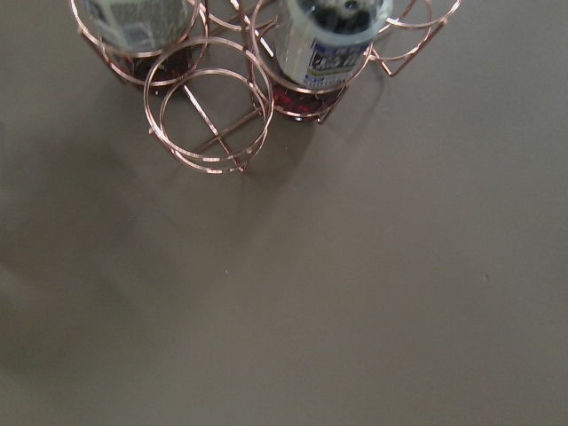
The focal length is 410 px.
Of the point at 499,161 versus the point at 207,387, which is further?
the point at 499,161

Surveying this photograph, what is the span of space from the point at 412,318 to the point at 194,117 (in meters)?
0.287

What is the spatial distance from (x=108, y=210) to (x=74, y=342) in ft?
0.403

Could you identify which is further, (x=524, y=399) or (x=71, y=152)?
(x=524, y=399)

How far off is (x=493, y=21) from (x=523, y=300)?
0.290m

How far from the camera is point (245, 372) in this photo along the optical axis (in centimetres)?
38.8

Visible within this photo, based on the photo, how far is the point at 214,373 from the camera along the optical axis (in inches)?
15.17

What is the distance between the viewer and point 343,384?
397 mm

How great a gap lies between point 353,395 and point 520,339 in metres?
0.180

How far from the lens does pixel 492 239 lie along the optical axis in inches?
16.48

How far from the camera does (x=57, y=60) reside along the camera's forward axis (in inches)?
15.04

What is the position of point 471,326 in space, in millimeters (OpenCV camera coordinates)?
(187, 111, 413)

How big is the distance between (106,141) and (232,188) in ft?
0.404

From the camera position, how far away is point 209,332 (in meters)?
0.386

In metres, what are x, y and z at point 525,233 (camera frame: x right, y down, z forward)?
(0.247, 0.019, 0.422)

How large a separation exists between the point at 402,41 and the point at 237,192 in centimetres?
22.7

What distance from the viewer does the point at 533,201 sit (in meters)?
0.425

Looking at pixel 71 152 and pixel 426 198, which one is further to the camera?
pixel 426 198

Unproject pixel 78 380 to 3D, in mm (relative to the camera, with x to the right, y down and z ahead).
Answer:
(-186, 149, 373)

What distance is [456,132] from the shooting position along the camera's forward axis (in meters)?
0.419

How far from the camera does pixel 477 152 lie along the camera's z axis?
421 mm
